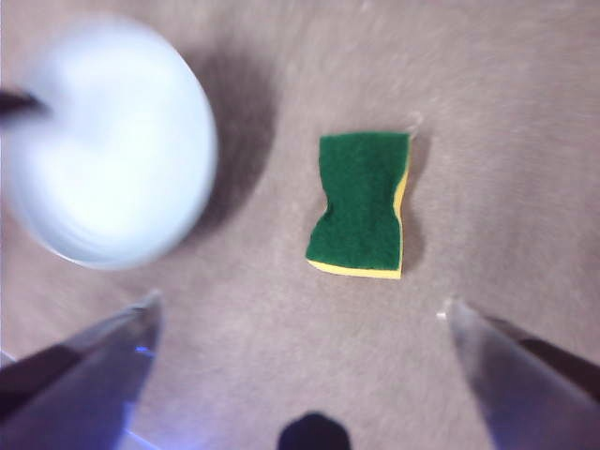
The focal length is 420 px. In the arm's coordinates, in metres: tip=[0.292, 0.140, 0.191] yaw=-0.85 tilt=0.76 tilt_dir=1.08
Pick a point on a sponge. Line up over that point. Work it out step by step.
Sponge: at (361, 203)
Where the gripper would land: (386, 341)
Error right in the image: about -0.008 m
Error up in the image: about 0.091 m
Image right, in the arm's axes = (cos(yaw), sin(yaw)) = (cos(-0.85), sin(-0.85)) = (0.660, -0.751)
Image up, in the arm's axes = (-sin(yaw), cos(yaw)) = (0.751, 0.660)
Move = error right * image right + error up * image up = -0.008 * (0.660, -0.751) + 0.091 * (0.751, 0.660) = (0.063, 0.066) m
Target = tip + move = (0.292, 0.140) + (0.063, 0.066) = (0.355, 0.206) m
Distance to move = sqrt(0.063^2 + 0.066^2) = 0.091 m
Lined up before the move (within 0.02 m)? 0.091 >= 0.02, so no
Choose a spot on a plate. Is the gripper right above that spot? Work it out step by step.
Plate: at (103, 141)
Where the gripper would land: (386, 341)
Error right in the image: about -0.271 m
Error up in the image: about 0.195 m
Image right, in the arm's axes = (cos(yaw), sin(yaw)) = (cos(-0.85), sin(-0.85)) = (0.660, -0.751)
Image up, in the arm's axes = (-sin(yaw), cos(yaw)) = (0.751, 0.660)
Move = error right * image right + error up * image up = -0.271 * (0.660, -0.751) + 0.195 * (0.751, 0.660) = (-0.032, 0.332) m
Target = tip + move = (0.292, 0.140) + (-0.032, 0.332) = (0.260, 0.472) m
Distance to move = sqrt((-0.032)^2 + 0.332^2) = 0.334 m
Lined up (within 0.02 m)? 0.334 >= 0.02, so no
